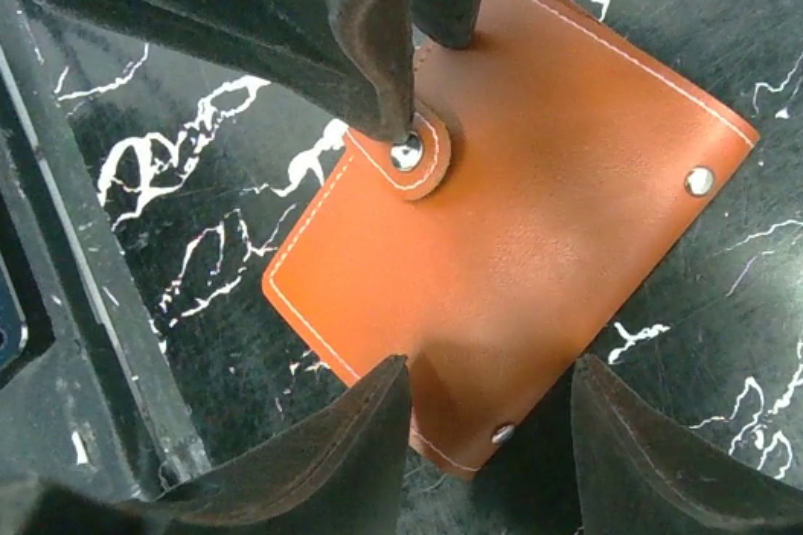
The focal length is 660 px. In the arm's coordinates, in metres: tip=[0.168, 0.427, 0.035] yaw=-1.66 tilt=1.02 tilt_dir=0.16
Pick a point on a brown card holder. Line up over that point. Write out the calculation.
Brown card holder: pixel (460, 262)
Where the gripper would land: (497, 369)
Error right in the picture ≈ -0.008 m
Error up in the picture ≈ 0.024 m
Picture right, in the arm's axes = (cos(yaw), sin(yaw)) = (cos(-1.66), sin(-1.66)) = (-0.089, -0.996)
Picture up, in the arm's axes = (-sin(yaw), cos(yaw)) = (0.996, -0.089)
Move = error right × picture right + error up × picture up = -0.008 × (-0.089, -0.996) + 0.024 × (0.996, -0.089) = (0.025, 0.006) m
Target = tip + move = (0.168, 0.427) + (0.025, 0.006) = (0.193, 0.433) m
Distance to move = √(0.025² + 0.006²) = 0.026 m
Lined up already (within 0.02 m)? 0.026 ≥ 0.02, so no
